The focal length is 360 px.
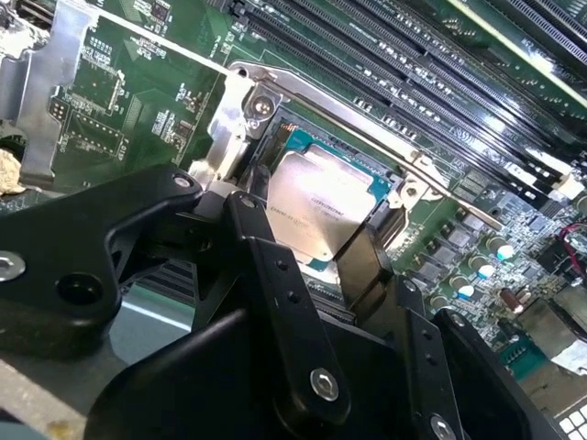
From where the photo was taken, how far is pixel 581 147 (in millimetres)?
142

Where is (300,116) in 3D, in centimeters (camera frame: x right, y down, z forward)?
(0.3, -3.9, 13.8)

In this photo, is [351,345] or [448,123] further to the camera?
[448,123]

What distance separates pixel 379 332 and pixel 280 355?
49 mm

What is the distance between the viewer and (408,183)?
0.149 m

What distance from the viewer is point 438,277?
18.1 centimetres

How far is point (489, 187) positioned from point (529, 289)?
0.225ft

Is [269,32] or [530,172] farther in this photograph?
[530,172]

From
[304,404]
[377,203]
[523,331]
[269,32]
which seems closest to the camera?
[304,404]

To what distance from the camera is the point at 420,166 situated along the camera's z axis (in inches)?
5.90

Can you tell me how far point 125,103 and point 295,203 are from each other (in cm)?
7.5

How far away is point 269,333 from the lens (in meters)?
0.069

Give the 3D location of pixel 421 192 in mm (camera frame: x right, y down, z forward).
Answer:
(55, -11, 154)

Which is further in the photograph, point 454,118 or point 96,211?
point 454,118

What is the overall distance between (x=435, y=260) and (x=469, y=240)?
19mm

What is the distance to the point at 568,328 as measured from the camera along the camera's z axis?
0.562 feet

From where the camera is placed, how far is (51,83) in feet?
0.330

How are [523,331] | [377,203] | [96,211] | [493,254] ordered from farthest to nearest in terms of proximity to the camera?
[523,331] > [493,254] > [377,203] > [96,211]

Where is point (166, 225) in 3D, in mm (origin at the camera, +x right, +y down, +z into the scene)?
(-34, 2, 96)

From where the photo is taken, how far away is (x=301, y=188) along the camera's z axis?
0.456 ft

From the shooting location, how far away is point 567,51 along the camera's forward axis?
0.417 feet

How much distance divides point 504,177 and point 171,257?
0.138 meters

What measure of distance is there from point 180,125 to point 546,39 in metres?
0.136
